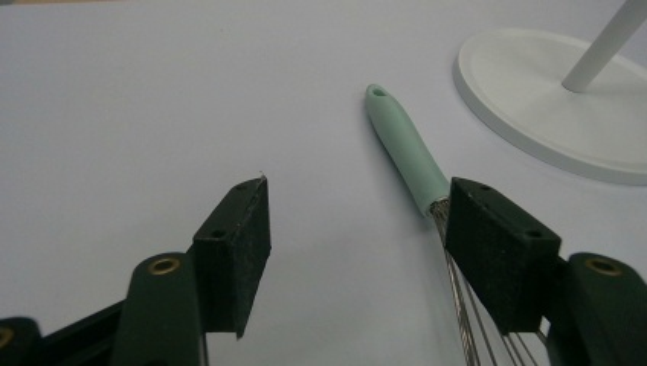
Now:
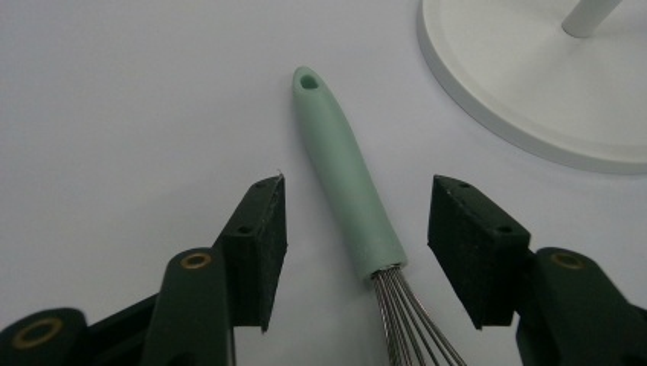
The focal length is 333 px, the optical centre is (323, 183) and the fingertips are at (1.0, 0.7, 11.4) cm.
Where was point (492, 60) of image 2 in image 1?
[511, 98]
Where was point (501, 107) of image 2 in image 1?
[520, 127]
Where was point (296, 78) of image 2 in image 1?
[369, 90]
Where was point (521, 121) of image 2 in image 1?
[536, 137]
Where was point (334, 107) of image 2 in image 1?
[399, 107]
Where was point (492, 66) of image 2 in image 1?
[511, 102]
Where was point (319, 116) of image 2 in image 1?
[389, 111]
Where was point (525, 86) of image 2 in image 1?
[537, 117]
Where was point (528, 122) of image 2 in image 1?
[542, 138]
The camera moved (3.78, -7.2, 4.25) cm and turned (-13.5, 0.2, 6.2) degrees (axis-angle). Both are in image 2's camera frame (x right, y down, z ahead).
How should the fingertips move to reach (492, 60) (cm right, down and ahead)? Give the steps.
In image 1: (511, 98)
Lens distortion: small
Corrected for the turn = (511, 98) rotated by (13.5, -0.2, -6.2) degrees = (513, -15)
Disparity in y = -15 - 60 = -75 px
Pixels from centre = -15 - 183 = -198 px
Depth = (focal length * move down - pixels from centre * move ahead) / disparity = (333 * (-7.2) - (-198) * 4.25) / (-75) = (-2397.6 - (-841.5)) / (-75) = -1556.1 / (-75) = 20.7 cm
Right of the camera = (x - centre x) * depth / focal length = (492 - 323) * 20.7 / 333 = 10.5 cm
Down from the camera = (y - centre y) * depth / focal length = (60 - 183) * 20.7 / 333 = -7.6 cm
From the fingertips = (right, down, depth) - fingertips = (10.5, -7.6, 20.7) - (1.0, 0.7, 11.4) = (9.5, -8.3, 9.3) cm
If I closed now, would that point be between the fingertips? no
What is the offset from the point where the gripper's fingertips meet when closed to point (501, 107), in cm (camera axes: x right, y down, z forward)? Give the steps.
In image 1: (520, 127)
Lens distortion: small
Corrected for the turn = (520, 127) rotated by (13.5, -0.2, -6.2) degrees = (522, 18)
Disparity in y = 18 - 107 = -89 px
Pixels from centre = 18 - 183 = -165 px
Depth = (focal length * move down - pixels from centre * move ahead) / disparity = (333 * (-7.2) - (-165) * 4.25) / (-89) = (-2397.6 - (-701.25)) / (-89) = -1696.35 / (-89) = 19.1 cm
Right of the camera = (x - centre x) * depth / focal length = (501 - 323) * 19.1 / 333 = 10.2 cm
Down from the camera = (y - centre y) * depth / focal length = (107 - 183) * 19.1 / 333 = -4.4 cm
From the fingertips = (right, down, depth) - fingertips = (10.2, -4.4, 19.1) - (1.0, 0.7, 11.4) = (9.2, -5.1, 7.7) cm
If I closed now, would that point be between the fingertips? no
